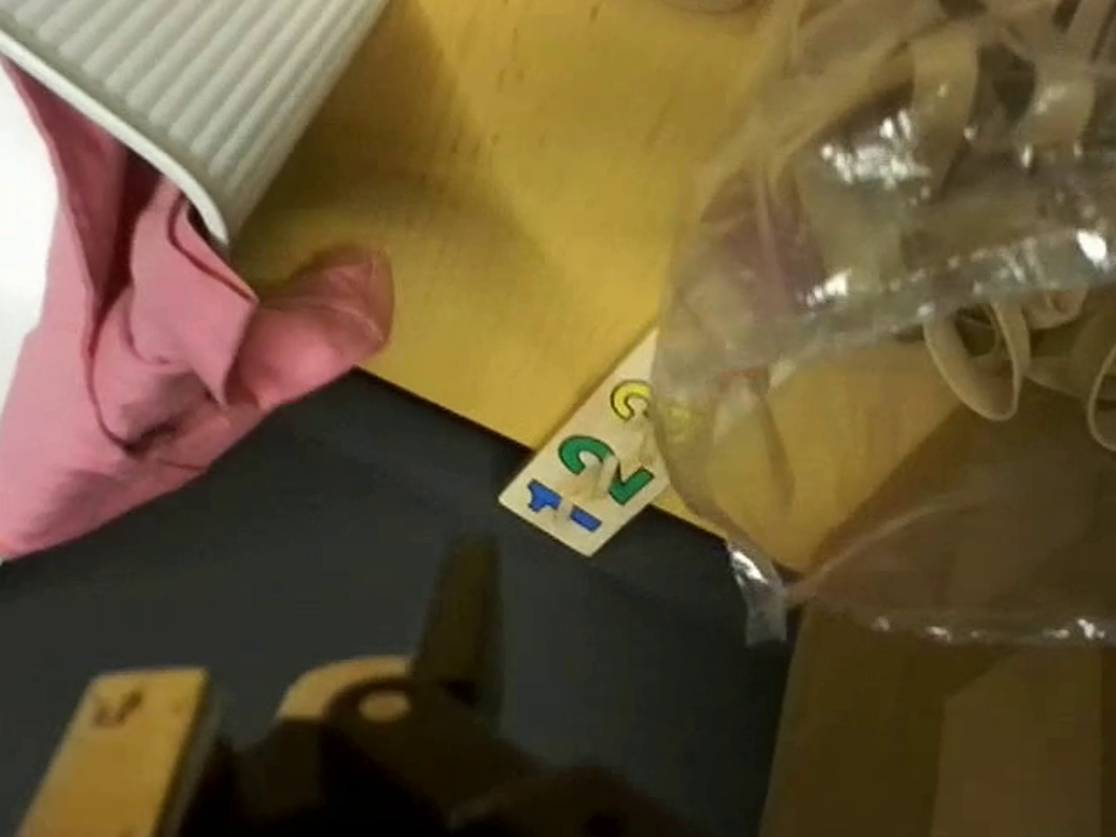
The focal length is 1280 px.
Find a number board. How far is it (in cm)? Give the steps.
Location: (585, 470)
Edge pixels: (572, 415), (662, 496)
Size in the image = sqrt((662 - 572)^2 + (496 - 415)^2) = 121 px
Real size: about 5.6 cm
Depth = focal length * real size / size in the image = 1280 * 5.6 / 121 = 59.2 cm
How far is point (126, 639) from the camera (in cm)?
50.9
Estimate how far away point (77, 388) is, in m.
0.393
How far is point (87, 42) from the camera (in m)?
0.323
